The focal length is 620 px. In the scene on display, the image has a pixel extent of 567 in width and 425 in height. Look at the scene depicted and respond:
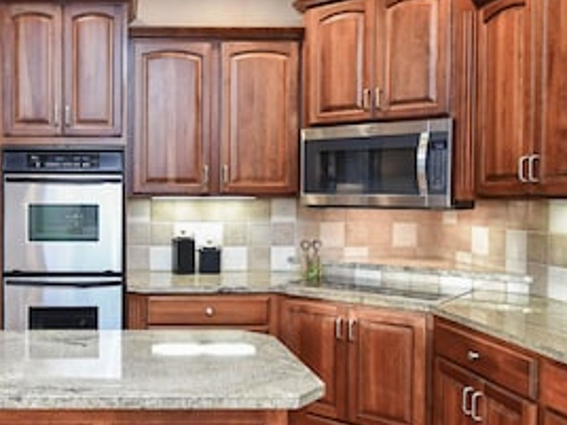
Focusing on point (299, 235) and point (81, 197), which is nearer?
point (81, 197)

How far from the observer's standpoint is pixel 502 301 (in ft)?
10.6

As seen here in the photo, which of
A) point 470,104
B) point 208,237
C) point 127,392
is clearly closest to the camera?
point 127,392

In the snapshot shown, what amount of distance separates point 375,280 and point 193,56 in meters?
1.66

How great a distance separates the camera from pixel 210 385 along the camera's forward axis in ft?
5.11

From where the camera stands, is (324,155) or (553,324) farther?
(324,155)

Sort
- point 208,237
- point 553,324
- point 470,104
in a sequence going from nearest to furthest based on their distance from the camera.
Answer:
point 553,324 → point 470,104 → point 208,237

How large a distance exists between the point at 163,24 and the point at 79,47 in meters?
0.67

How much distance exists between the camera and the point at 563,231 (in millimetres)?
3185

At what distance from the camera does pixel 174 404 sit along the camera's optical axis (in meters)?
1.45

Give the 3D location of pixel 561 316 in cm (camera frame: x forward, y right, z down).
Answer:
(286, 107, 42)

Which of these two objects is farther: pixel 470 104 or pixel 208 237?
pixel 208 237

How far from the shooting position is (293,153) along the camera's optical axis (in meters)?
3.78

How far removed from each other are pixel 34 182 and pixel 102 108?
57 centimetres

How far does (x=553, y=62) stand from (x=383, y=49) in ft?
2.92

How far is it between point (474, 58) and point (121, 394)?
2.48 m

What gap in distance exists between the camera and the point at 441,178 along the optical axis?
3292 mm

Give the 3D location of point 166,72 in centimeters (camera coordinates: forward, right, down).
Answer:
(360, -71, -83)

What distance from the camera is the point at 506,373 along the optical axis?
8.29 ft

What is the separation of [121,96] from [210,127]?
1.87 ft

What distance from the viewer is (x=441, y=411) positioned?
9.80ft

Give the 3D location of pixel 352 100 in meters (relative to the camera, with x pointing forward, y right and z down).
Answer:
(3.53, 0.33, -0.61)

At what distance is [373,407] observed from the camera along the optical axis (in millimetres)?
3232
